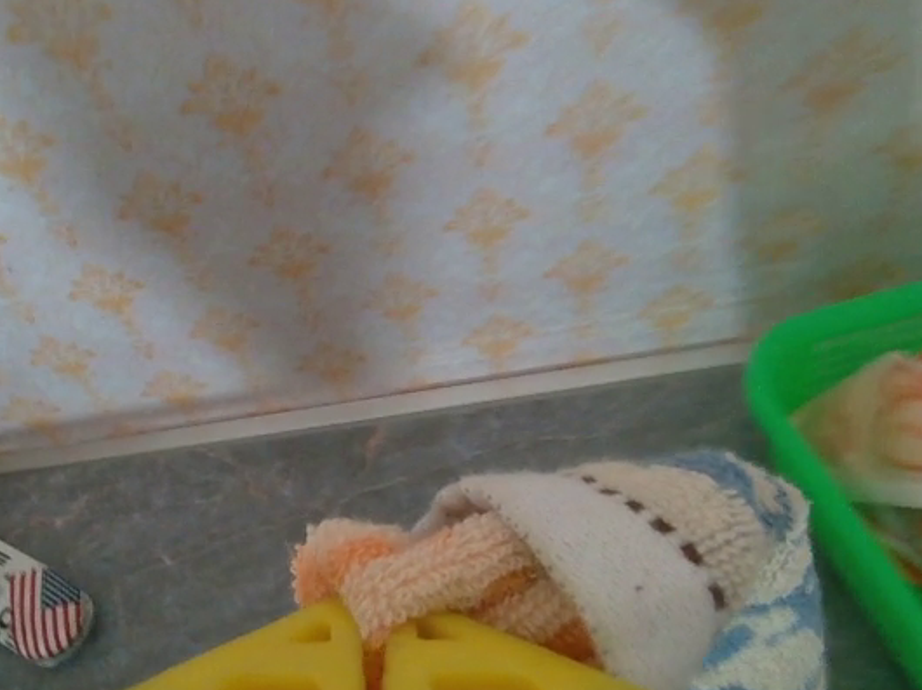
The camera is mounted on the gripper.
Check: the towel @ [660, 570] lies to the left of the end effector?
No
